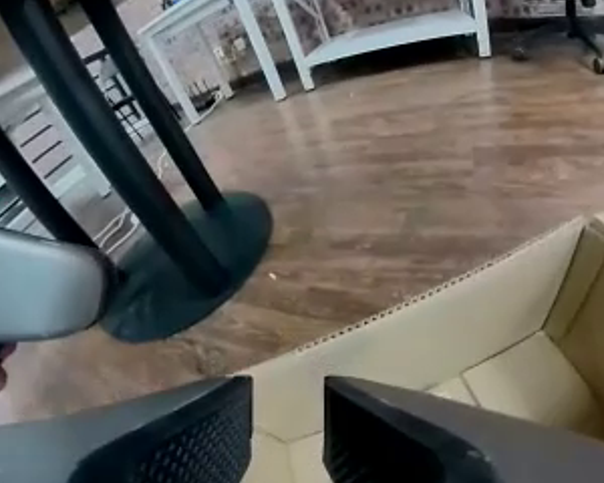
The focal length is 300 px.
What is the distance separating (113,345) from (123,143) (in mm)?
488

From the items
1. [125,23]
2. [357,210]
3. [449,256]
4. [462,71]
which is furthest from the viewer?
[125,23]

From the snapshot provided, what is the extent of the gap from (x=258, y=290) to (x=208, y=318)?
0.12 meters

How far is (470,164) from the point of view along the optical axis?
69.3 cm

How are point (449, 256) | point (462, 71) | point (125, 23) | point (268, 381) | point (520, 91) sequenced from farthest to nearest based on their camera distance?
1. point (125, 23)
2. point (462, 71)
3. point (520, 91)
4. point (449, 256)
5. point (268, 381)

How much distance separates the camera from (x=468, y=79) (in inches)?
42.71

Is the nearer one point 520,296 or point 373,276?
point 520,296

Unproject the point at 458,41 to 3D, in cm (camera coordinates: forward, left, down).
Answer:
(155.7, -96.8, -121.4)

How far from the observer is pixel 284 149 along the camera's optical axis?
3.658 feet

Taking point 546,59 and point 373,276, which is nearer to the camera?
point 373,276

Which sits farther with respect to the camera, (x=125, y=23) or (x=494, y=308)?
(x=125, y=23)

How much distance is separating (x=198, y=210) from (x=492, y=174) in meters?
0.86

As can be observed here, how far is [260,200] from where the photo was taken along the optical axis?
2.919 ft

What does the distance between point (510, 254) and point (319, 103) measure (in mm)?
1336

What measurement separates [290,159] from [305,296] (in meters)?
0.60

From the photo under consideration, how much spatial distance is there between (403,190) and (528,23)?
1.85 metres

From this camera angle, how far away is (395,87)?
4.087ft

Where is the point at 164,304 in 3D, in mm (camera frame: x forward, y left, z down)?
(691, 330, 155)

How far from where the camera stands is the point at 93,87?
0.38m

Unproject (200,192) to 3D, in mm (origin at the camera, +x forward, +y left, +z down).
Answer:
(926, 320, -155)

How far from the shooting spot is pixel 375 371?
29.7cm

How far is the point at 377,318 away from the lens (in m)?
0.25

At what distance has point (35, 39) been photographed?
30.1 cm
